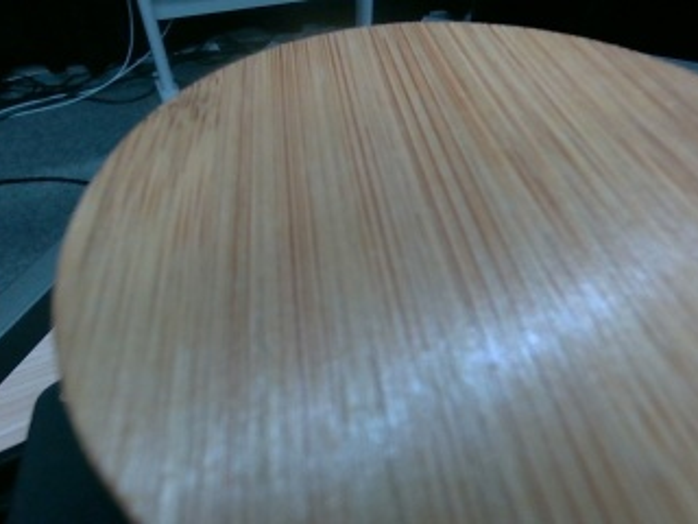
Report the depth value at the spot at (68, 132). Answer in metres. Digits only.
1.51
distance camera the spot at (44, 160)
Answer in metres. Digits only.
1.41
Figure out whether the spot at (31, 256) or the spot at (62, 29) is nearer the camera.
spot at (31, 256)
